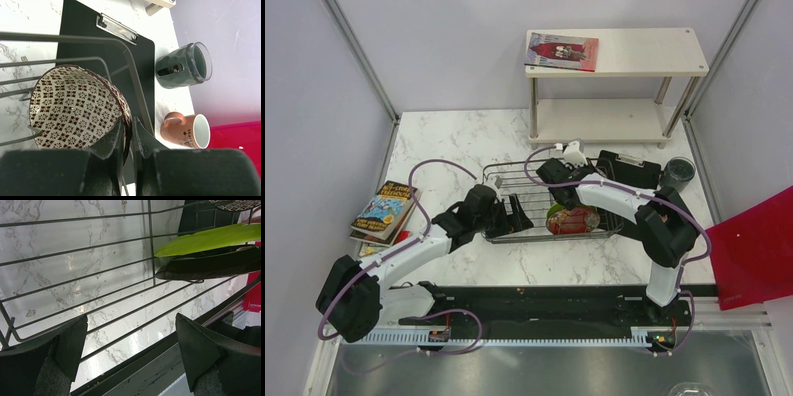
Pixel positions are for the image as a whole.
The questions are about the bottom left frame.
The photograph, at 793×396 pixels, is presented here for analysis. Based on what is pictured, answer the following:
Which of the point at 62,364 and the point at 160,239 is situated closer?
the point at 62,364

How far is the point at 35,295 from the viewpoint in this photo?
0.18 metres

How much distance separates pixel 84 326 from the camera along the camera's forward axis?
0.458 ft

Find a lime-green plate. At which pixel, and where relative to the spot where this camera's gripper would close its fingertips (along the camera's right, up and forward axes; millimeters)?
(203,239), offset (78, 83, 22)

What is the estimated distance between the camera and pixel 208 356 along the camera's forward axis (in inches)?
3.35

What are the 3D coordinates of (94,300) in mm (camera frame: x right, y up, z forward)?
(-54, -3, 225)

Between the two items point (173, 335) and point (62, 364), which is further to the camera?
point (173, 335)

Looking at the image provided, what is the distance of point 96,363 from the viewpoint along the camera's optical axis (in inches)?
10.05

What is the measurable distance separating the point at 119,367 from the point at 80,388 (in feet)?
0.24

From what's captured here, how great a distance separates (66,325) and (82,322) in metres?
0.02

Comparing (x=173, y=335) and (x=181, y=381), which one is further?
(x=181, y=381)

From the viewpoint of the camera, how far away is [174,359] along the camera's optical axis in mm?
390

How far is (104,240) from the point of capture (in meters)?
0.21

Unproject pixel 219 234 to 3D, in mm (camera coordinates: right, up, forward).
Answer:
(90, 67, 165)

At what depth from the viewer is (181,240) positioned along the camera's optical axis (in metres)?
0.19

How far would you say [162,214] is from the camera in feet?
0.84

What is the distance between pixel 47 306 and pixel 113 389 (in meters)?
0.20

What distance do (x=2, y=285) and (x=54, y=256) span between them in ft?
0.19
